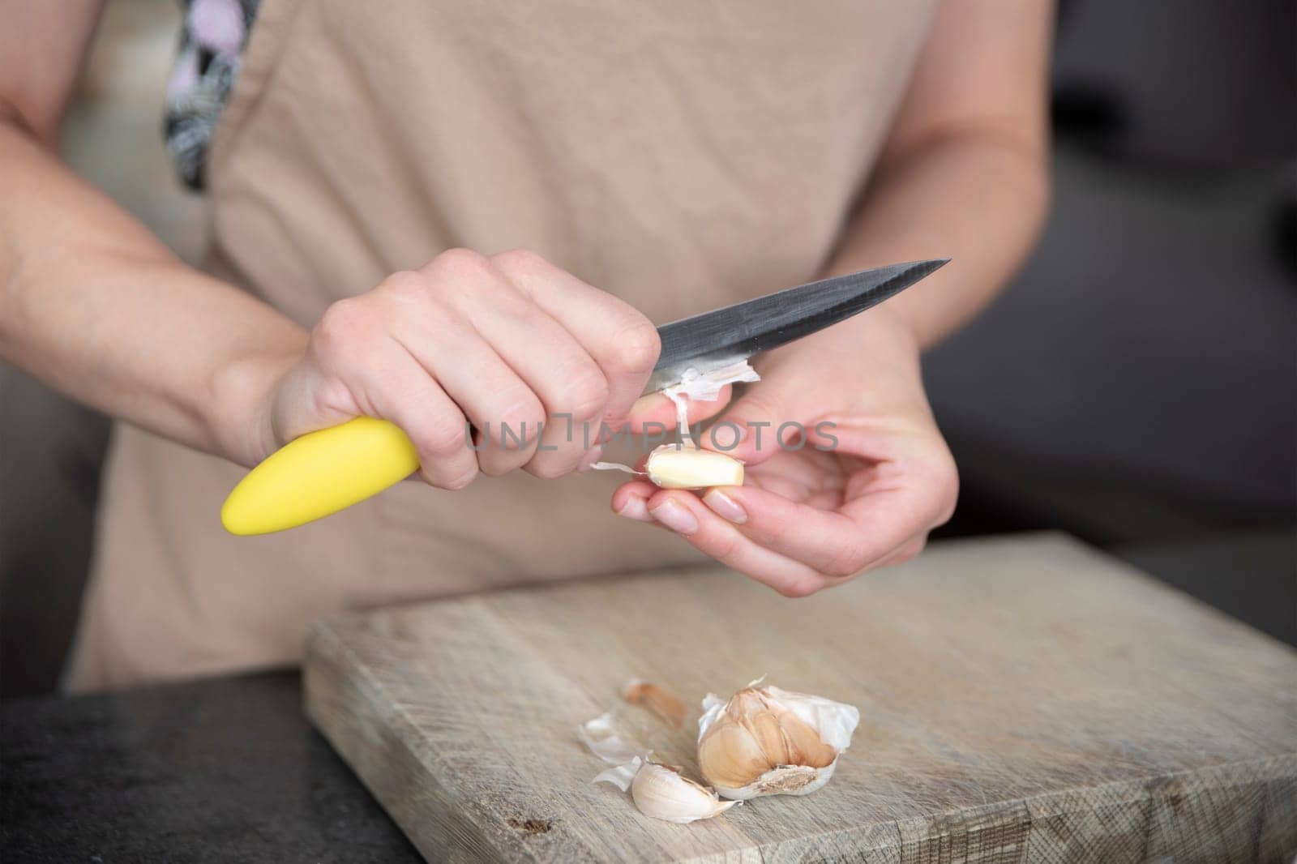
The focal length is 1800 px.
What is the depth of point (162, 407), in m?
0.513
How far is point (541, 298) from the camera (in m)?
0.462
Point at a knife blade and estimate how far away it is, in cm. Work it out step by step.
Position in the image: (777, 318)
Endpoints: (645, 388), (948, 258)
Size in the image = √((948 - 645)² + (388 - 258)²) = 330 px
True size ≈ 9.4 cm
Depth = focal length · true size / size in the image = 1800 · 9.4 / 330 = 51.3 cm
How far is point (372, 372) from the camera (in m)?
0.445
